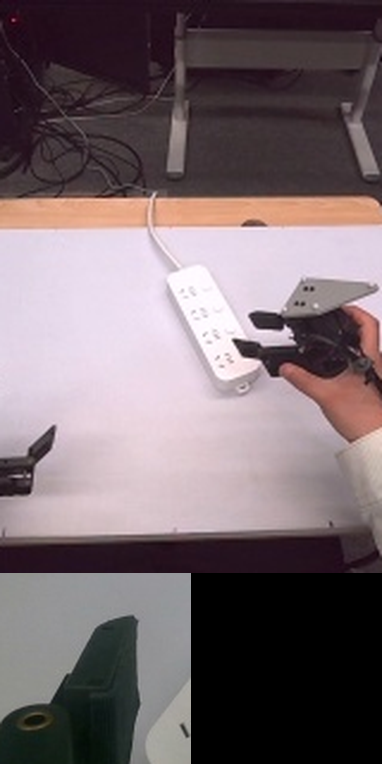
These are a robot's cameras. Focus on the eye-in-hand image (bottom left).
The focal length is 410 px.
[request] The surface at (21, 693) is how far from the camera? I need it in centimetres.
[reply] Roughly 25.5 centimeters.
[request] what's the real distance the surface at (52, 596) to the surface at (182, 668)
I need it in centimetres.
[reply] Roughly 10.7 centimeters.
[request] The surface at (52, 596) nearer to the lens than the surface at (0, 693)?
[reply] No.
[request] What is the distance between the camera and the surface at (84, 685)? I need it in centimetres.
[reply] Roughly 7.5 centimeters.
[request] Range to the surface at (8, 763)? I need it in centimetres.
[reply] Roughly 6.3 centimeters.
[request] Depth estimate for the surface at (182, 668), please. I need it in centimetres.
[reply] Roughly 25.3 centimeters.
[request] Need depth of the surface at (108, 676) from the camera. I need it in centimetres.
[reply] Roughly 7.8 centimeters.
